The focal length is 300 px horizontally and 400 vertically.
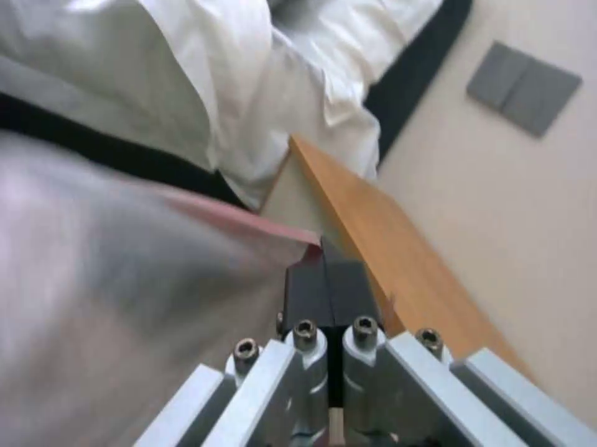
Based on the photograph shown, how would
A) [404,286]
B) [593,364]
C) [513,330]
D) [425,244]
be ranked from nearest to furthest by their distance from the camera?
1. [404,286]
2. [593,364]
3. [513,330]
4. [425,244]

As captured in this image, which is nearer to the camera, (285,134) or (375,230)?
(375,230)

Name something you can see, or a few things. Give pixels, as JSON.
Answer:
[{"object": "bed linen", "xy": [186, 80]}]

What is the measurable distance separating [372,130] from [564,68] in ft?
1.176

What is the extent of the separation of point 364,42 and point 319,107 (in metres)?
0.149

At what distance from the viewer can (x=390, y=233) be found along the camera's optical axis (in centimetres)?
50.1

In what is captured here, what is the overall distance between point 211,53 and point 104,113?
0.624 ft

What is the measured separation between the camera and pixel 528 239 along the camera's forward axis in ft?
1.711

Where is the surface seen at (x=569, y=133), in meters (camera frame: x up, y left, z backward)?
(0.120, -0.463, -0.505)

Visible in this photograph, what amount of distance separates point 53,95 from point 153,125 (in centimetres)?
12.0

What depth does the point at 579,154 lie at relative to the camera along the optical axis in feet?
1.609

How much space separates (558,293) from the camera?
0.479 metres

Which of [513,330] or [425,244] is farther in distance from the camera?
[425,244]

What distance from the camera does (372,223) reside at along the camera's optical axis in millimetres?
461

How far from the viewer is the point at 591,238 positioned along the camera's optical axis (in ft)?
1.515

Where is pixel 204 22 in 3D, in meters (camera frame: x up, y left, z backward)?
(0.170, 0.104, -0.331)

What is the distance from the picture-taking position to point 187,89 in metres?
0.418

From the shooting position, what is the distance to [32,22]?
0.342m
